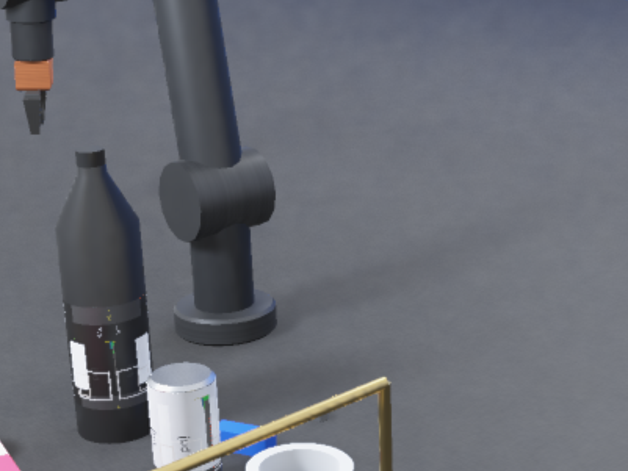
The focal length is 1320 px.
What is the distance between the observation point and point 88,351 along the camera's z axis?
1.357 m

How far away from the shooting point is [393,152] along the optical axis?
8.417 ft

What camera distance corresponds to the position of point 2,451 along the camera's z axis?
3.822 feet

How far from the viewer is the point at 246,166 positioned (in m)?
1.624

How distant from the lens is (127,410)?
1379 mm

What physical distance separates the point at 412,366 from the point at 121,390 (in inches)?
14.48

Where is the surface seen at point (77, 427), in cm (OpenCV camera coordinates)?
(-25.7, 20.9, 141.4)

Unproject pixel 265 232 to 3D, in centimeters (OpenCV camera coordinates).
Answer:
(-7.7, -0.5, 210.0)

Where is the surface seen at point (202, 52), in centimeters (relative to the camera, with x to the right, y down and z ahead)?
(-13.3, -21.9, 158.6)

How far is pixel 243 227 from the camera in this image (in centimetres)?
163.9

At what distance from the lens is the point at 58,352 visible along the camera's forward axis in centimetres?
164.2

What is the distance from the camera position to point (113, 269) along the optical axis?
133.3 centimetres

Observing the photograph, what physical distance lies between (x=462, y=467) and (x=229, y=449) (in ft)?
1.419

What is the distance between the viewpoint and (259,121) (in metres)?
2.898
